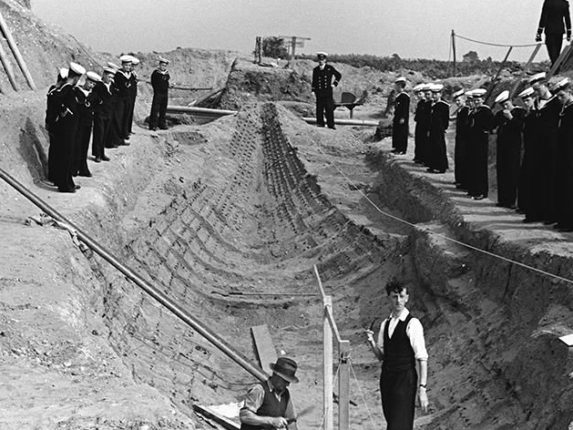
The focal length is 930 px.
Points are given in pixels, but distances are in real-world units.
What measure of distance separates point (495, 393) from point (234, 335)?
476 centimetres

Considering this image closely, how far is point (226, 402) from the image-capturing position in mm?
9810

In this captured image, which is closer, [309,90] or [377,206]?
[377,206]

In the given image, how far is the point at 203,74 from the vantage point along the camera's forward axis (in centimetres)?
4809

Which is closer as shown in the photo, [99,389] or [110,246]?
[99,389]

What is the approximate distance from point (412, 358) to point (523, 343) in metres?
2.45

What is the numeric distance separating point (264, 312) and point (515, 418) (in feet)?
19.6

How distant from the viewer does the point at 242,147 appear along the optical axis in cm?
2379

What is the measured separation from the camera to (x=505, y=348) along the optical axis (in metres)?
9.12

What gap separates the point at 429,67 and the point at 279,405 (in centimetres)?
4526

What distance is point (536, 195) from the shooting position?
37.8 feet

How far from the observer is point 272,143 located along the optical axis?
24059 millimetres

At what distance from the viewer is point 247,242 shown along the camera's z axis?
17642 millimetres

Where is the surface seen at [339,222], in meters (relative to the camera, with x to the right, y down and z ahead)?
(0.94, 0.14, 16.47)

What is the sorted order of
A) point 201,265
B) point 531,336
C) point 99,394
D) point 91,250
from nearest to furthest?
point 99,394, point 531,336, point 91,250, point 201,265

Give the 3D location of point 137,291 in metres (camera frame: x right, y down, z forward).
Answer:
(-1.96, 1.00, 12.20)

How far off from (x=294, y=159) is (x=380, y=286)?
323 inches

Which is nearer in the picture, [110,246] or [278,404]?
[278,404]

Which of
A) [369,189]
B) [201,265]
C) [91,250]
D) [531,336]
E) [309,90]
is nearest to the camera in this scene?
[531,336]

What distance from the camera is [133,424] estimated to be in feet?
19.8

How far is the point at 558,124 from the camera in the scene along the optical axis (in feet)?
36.5

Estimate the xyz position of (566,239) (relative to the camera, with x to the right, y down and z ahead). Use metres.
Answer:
(3.05, 0.26, 10.06)

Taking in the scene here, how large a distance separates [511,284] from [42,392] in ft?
17.5
